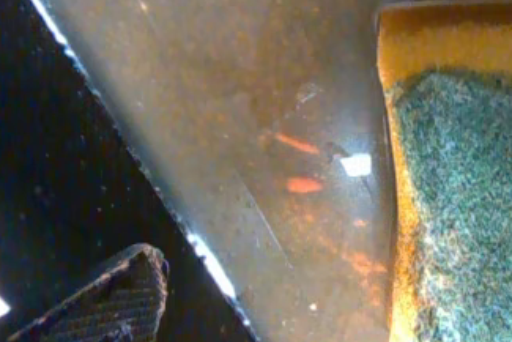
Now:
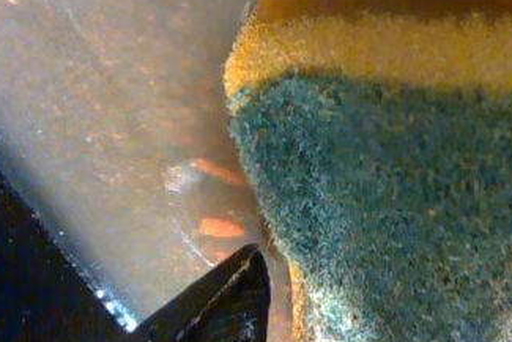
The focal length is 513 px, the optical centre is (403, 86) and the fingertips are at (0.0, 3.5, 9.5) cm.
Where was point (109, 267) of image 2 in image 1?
[199, 215]
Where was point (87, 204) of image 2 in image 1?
[186, 163]
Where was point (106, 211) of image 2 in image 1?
[201, 170]
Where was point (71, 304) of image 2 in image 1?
[168, 244]
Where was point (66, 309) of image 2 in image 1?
[165, 247]
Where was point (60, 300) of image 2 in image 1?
[161, 241]
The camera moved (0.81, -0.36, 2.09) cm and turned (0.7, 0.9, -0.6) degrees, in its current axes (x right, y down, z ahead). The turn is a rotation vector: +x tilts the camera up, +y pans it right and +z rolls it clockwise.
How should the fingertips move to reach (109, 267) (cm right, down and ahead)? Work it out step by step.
Match in image 1: (199, 215)
Lens distortion: small
Without the rotation = (199, 215) rotated by (-0.7, -0.9, 0.6) degrees = (188, 220)
Parallax in x = 188 - 109 = 79 px
Pixels from centre = 188 - 403 = -215 px
Depth = (focal length × move right - pixels from centre × move ahead) / parallax = (513 × 0.81 - (-215) × 2.09) / 79 = (415.53 - (-449.35)) / 79 = 864.88 / 79 = 10.9 cm
Right of the camera = (x - centre x) × depth / focal length = (109 - 403) × 10.9 / 513 = -6.2 cm
Down from the camera = (y - centre y) × depth / focal length = (267 - 86) × 10.9 / 513 = 3.8 cm
Offset = (right, down, depth) - fingertips = (-6.2, 3.8, 10.9) - (0.0, 3.5, 9.5) = (-6.2, 0.3, 1.4) cm
Between the fingers? no
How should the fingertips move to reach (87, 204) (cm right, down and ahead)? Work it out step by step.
Match in image 1: (186, 163)
Lens distortion: small
Without the rotation = (186, 163) rotated by (-0.7, -0.9, 0.6) degrees = (175, 168)
Parallax in x = 175 - 87 = 88 px
Pixels from centre = 175 - 403 = -228 px
Depth = (focal length × move right - pixels from centre × move ahead) / parallax = (513 × 0.81 - (-228) × 2.09) / 88 = (415.53 - (-476.52)) / 88 = 892.05 / 88 = 10.1 cm
Right of the camera = (x - centre x) × depth / focal length = (87 - 403) × 10.1 / 513 = -6.2 cm
Down from the camera = (y - centre y) × depth / focal length = (204 - 86) × 10.1 / 513 = 2.3 cm
Offset = (right, down, depth) - fingertips = (-6.2, 2.3, 10.1) - (0.0, 3.5, 9.5) = (-6.2, -1.2, 0.6) cm
Between the fingers? no
